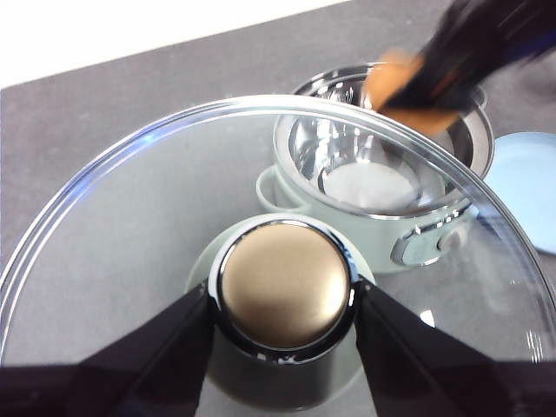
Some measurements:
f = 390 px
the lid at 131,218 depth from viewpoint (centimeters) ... 54.8
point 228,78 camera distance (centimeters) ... 73.2
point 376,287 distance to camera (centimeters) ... 11.8
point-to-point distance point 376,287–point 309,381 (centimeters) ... 3.4
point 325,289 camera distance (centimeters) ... 10.8
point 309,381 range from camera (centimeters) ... 11.5
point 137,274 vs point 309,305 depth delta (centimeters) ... 39.9
